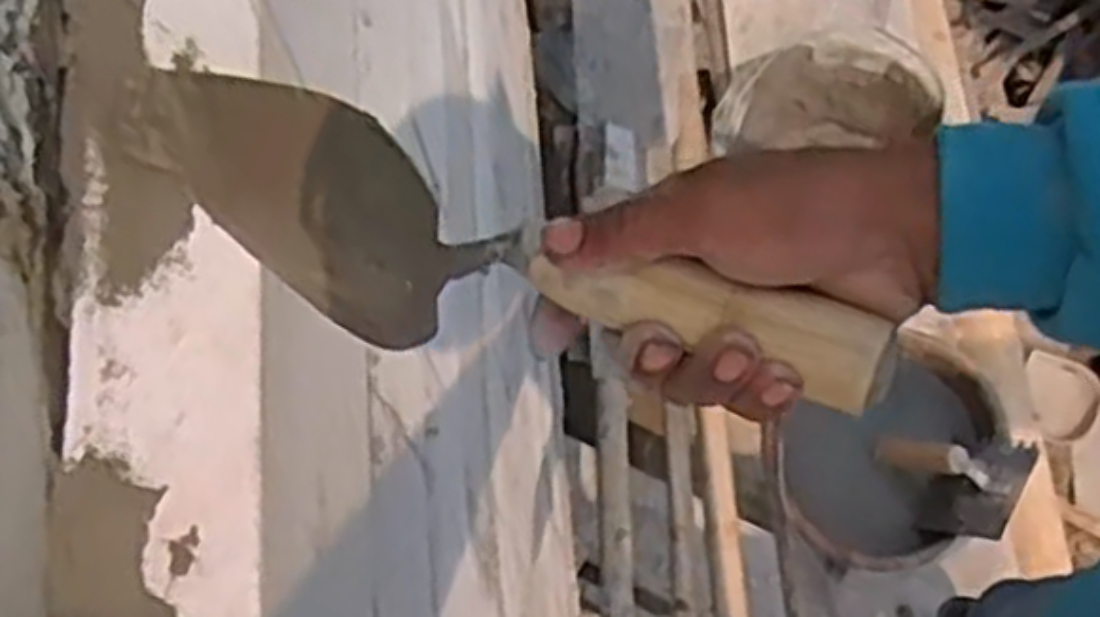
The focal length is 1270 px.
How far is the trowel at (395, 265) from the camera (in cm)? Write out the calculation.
Edges: (146, 99), (882, 396)
Real size: about 27.5 cm
Apparent size = sqrt((882 - 146)^2 + (396 - 99)^2) = 794 px
Depth = focal length * real size / apparent size = 1270 * 27.5 / 794 = 44.0 cm
